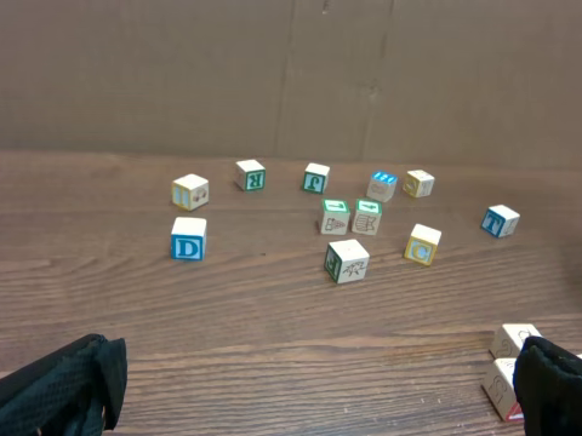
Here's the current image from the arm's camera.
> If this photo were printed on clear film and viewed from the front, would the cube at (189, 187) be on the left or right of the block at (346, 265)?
left
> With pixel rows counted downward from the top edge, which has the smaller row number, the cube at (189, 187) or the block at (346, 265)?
the cube
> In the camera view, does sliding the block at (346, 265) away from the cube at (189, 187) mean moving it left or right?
right
